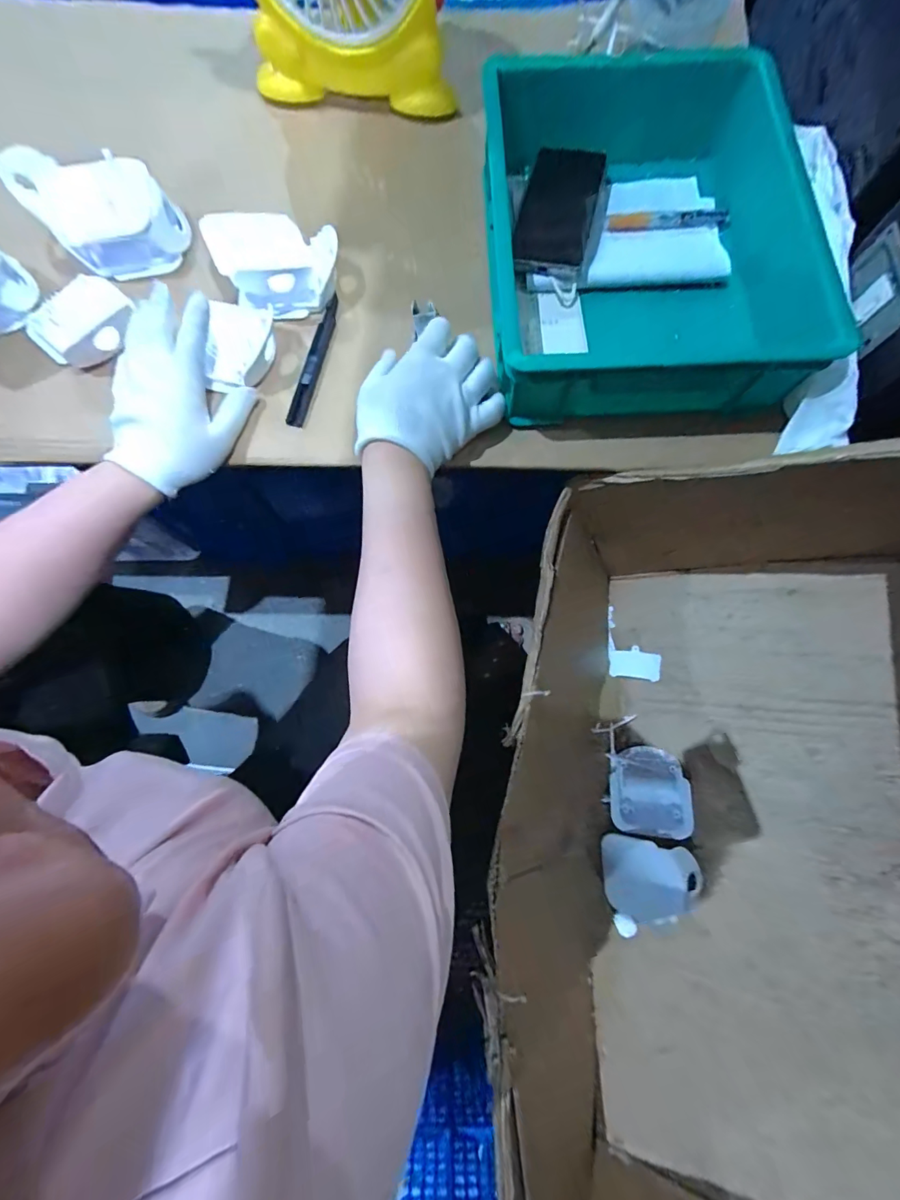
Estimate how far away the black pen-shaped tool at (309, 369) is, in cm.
42.5
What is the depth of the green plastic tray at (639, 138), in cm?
40.0
